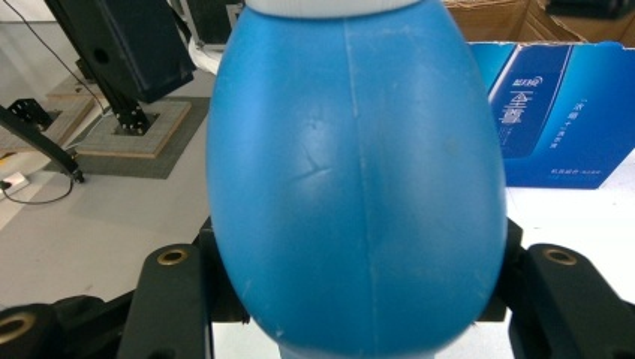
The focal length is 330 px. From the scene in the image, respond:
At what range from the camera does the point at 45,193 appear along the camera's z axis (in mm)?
1339

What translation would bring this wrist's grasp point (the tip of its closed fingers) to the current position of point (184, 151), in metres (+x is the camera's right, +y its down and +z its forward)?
(-0.600, -0.129, 1.342)

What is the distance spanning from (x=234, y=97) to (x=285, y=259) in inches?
1.27

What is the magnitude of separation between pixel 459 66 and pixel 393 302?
4.6 centimetres

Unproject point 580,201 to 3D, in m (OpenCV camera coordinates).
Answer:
(0.274, 0.023, 0.336)

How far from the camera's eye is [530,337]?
70 mm

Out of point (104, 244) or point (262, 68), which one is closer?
point (262, 68)

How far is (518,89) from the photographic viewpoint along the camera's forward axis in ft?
0.88

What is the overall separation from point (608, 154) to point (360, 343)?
370mm

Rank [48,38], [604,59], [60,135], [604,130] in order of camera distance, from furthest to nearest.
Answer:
[48,38] > [60,135] > [604,130] > [604,59]

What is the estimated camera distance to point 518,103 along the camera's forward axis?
27.9 cm

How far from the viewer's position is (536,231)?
31.5 cm

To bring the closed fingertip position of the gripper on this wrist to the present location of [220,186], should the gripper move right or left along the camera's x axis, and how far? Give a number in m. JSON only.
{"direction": "left", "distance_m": 0.028}

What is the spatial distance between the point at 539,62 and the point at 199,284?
0.29 metres

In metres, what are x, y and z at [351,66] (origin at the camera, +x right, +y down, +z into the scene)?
(0.006, -0.020, 0.058)

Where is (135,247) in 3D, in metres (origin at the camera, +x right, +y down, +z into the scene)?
(-0.631, 0.238, 1.126)

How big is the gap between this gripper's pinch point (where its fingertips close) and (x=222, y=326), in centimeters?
22.0

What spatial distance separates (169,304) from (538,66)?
0.30 meters

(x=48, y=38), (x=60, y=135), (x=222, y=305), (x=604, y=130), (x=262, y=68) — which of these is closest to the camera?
(x=262, y=68)

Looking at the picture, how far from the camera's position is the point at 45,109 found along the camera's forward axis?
173.5cm

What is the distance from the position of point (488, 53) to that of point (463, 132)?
235 mm

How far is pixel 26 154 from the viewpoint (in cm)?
152.6

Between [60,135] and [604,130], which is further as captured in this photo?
[60,135]

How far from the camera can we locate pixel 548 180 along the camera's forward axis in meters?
0.34

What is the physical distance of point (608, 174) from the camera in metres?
0.33

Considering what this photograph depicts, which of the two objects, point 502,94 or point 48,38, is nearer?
point 502,94

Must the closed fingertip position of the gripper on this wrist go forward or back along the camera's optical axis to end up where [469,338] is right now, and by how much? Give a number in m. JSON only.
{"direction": "forward", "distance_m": 0.142}
